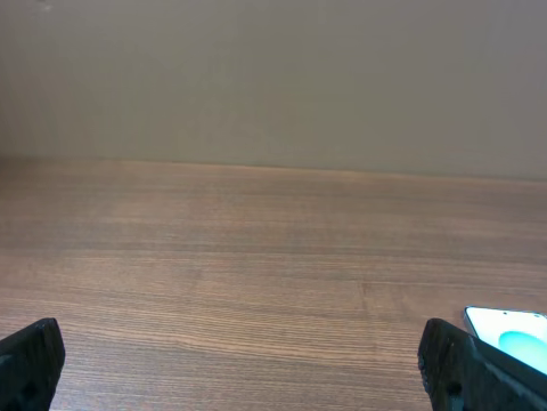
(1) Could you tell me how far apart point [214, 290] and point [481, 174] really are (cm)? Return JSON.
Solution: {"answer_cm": 50.3}
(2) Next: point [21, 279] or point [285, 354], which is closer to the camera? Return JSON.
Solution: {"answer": "point [285, 354]"}
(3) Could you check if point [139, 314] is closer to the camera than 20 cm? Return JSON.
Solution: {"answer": false}
